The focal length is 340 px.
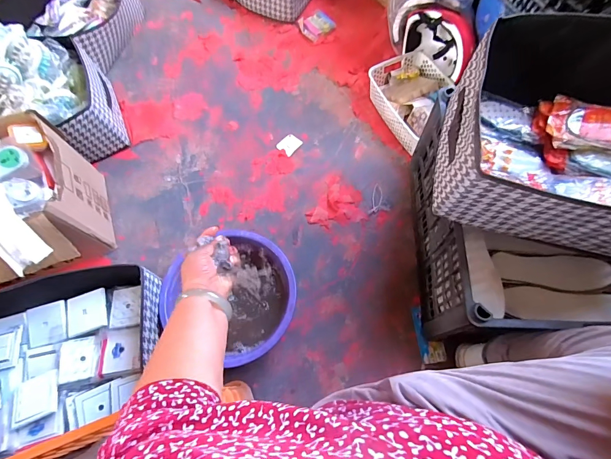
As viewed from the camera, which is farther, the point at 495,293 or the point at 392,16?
the point at 392,16

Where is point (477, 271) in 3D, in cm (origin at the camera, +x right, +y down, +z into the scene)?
(31.6, 7.7, 62.6)

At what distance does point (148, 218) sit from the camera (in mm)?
954

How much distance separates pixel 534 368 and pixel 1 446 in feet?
3.044

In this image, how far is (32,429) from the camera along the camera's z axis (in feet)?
2.251

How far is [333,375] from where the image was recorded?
0.770 m

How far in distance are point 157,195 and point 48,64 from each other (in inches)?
16.79

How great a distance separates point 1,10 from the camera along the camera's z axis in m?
1.213

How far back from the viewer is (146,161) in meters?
1.032

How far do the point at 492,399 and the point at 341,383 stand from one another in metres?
0.451

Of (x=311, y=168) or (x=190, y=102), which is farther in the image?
(x=190, y=102)

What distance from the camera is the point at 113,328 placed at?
2.417 ft

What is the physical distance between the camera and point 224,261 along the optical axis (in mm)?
509

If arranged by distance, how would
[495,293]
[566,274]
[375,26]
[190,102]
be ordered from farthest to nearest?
[375,26]
[190,102]
[566,274]
[495,293]

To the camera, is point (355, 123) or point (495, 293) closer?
point (495, 293)

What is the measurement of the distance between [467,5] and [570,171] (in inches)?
24.52

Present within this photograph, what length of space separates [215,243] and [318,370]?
0.428 m

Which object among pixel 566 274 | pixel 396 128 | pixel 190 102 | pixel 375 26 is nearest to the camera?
pixel 566 274

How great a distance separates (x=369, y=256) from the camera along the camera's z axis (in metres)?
0.879

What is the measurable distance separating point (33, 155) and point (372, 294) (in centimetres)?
80.8

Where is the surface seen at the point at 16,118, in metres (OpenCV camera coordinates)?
(-0.635, -0.244, 0.764)

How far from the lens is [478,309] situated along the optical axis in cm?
53.8

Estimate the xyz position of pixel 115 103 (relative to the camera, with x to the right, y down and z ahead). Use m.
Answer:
(-0.607, -0.402, 1.105)
